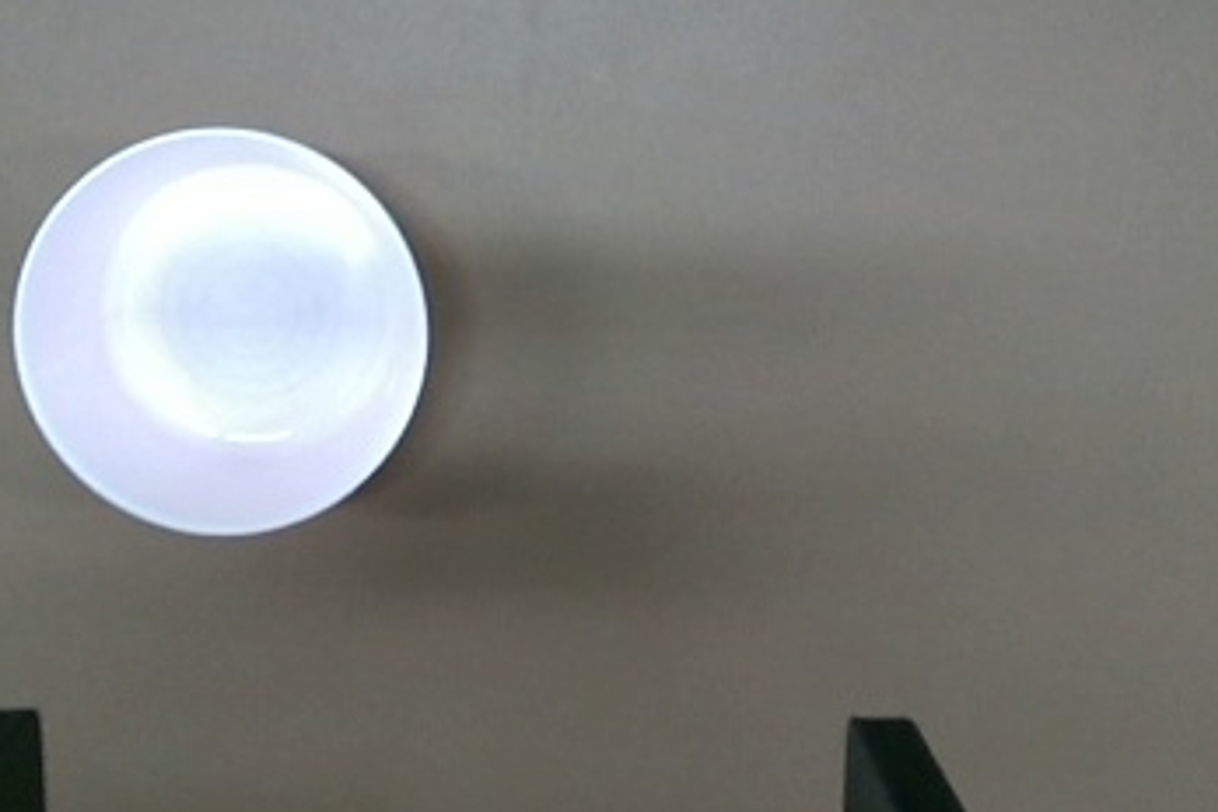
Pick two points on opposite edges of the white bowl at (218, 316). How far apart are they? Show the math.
Actual size ≈ 12.1 cm
Edges: (222, 131), (222, 533)
Apparent size = 533 − 131 = 402 px
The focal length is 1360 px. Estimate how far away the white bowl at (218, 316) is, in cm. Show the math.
Distance from the camera = focal length × actual size / apparent size = 1360 × 12.1 / 402 = 40.9 cm
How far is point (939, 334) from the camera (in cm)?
44.4
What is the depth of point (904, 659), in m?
0.45
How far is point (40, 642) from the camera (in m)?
0.45
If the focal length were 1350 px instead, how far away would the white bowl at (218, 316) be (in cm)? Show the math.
Distance from the camera = focal length × actual size / apparent size = 1350 × 12.1 / 402 = 40.6 cm
